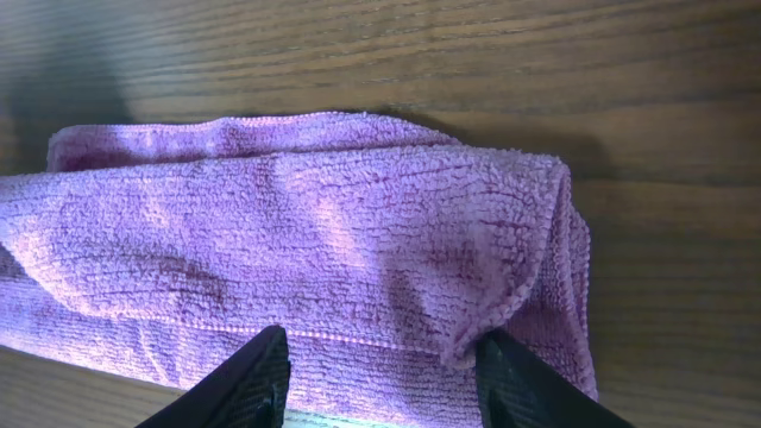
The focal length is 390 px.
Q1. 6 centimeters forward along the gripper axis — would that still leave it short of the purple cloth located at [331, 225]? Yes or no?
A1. no

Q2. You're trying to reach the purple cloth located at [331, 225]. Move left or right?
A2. left

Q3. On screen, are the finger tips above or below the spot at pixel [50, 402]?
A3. above

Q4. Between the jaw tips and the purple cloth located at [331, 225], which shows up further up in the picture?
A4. the purple cloth located at [331, 225]

